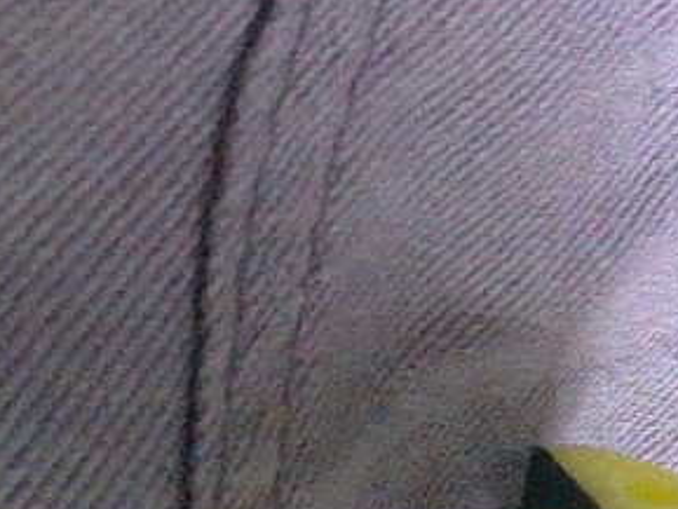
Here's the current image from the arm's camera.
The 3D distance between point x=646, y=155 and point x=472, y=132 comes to 2 centimetres.
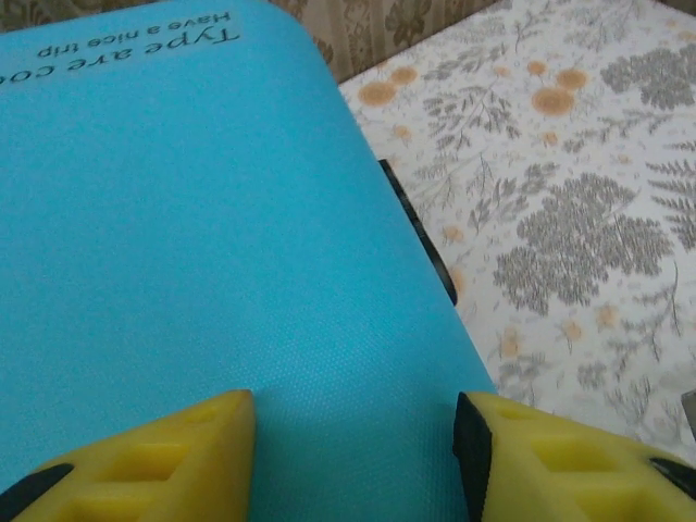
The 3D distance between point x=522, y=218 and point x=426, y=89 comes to 19 centimetres.
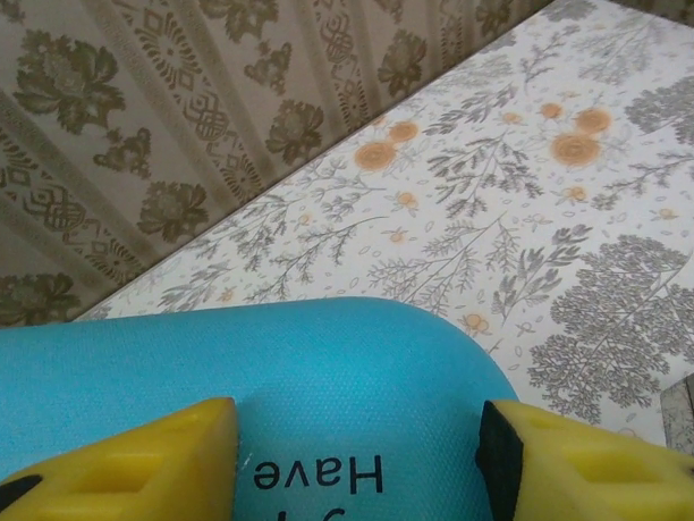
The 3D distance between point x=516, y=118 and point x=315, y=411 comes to 41 centimetres.
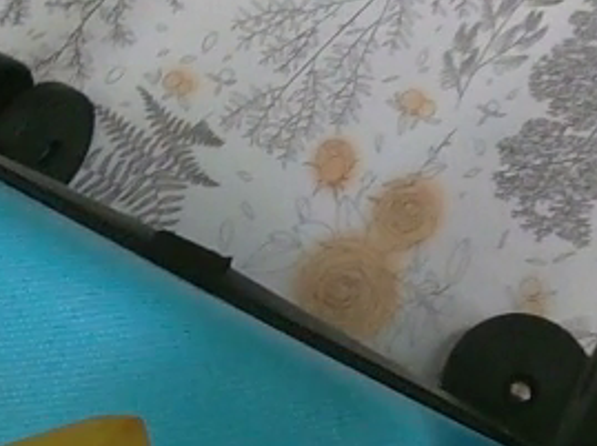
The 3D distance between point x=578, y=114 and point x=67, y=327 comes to 28 centimetres.
